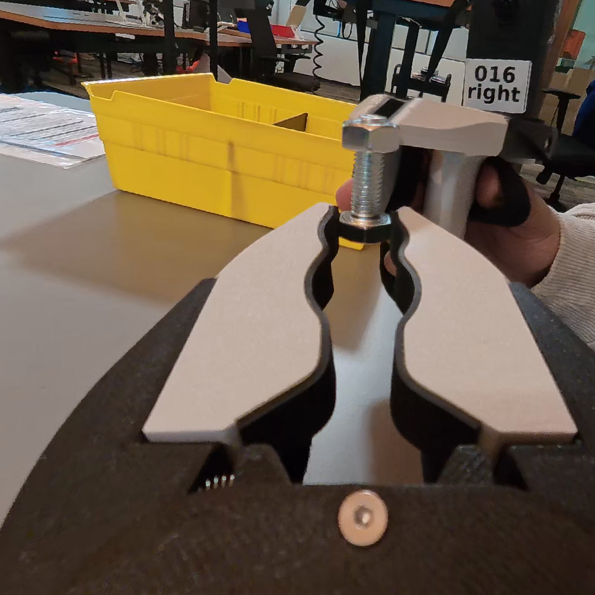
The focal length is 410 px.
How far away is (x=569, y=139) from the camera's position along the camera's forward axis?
2.029 meters

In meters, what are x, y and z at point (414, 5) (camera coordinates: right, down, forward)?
(0.441, -1.090, 1.335)

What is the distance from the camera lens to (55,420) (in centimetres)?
22.9

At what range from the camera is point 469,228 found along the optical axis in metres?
0.222

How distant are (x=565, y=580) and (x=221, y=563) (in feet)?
0.125

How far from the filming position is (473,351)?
0.243 feet

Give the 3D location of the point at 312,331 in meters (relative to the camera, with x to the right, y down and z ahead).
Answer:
(0.004, 0.006, 0.084)

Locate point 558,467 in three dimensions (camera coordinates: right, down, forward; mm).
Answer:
(38, 24, 57)

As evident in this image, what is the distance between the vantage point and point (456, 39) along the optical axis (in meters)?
4.190

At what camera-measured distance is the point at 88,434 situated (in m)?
0.074

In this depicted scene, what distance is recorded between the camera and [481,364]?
7.2 centimetres

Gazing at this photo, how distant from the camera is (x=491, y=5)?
0.618ft

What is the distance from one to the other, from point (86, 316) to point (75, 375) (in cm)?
5.1

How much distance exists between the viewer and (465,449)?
0.061 m
